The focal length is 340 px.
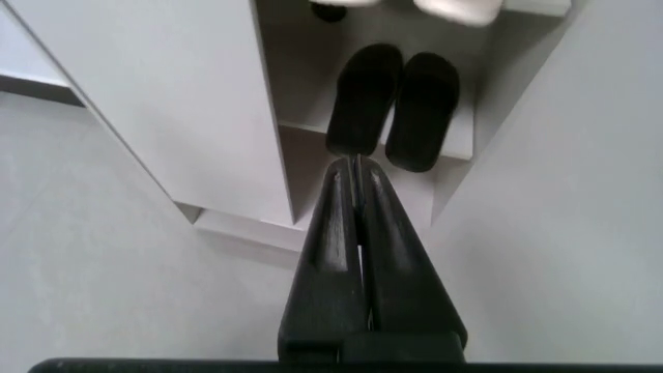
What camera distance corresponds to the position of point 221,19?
0.34m

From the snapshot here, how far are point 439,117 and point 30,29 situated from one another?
0.51 meters

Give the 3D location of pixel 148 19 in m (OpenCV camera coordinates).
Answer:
(-0.194, -0.177, 0.358)

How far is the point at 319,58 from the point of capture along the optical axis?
0.52 m

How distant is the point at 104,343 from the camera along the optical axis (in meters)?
0.70

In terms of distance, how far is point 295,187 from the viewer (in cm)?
67.7

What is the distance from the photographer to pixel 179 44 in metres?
0.38

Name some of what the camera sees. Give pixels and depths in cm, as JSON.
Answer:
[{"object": "black slippers", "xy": [365, 98], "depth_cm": 46.4}]

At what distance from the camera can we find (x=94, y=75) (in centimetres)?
44.6

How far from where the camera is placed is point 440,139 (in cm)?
44.2

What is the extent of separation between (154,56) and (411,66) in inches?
13.05

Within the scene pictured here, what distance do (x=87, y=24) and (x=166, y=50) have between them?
0.299 ft

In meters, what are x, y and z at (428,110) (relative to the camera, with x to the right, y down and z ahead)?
(0.128, -0.098, 0.441)

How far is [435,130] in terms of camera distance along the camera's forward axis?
0.44 meters
